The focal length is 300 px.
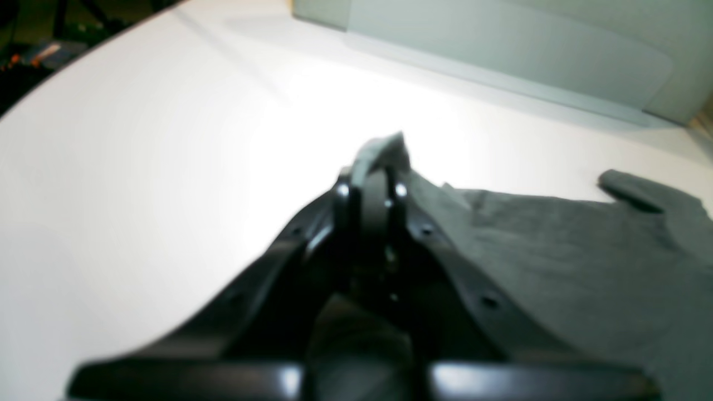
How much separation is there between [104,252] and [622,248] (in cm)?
43.9

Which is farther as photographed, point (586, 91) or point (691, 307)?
point (586, 91)

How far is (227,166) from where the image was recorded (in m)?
0.283

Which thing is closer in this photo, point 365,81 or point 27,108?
point 27,108

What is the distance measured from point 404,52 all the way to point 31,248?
1.782 feet

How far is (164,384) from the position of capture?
1.52 inches

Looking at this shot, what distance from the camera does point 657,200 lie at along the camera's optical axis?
336 millimetres

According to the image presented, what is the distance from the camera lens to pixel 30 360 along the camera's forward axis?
16.4cm

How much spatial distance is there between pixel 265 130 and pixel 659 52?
614 millimetres

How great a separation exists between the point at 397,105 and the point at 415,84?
78 mm

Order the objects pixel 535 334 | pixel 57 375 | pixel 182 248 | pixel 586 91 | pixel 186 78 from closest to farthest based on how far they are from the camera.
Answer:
1. pixel 535 334
2. pixel 57 375
3. pixel 182 248
4. pixel 186 78
5. pixel 586 91

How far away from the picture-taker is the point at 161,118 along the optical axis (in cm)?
31.6

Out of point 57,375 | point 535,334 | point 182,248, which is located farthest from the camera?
point 182,248

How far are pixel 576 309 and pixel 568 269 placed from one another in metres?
0.035

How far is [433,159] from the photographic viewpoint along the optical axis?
340 millimetres

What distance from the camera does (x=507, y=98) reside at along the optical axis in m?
0.478

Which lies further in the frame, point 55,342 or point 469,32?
point 469,32

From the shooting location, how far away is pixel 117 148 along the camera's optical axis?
0.910 ft

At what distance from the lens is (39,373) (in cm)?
16.1

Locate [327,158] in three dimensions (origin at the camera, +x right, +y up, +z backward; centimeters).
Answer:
(-3.6, 4.7, -31.3)

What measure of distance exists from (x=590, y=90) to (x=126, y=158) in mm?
683

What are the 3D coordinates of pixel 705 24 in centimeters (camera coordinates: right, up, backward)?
(51.1, 26.8, -43.5)

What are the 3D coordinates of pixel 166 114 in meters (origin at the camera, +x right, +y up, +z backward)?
(-0.209, 0.095, -0.322)
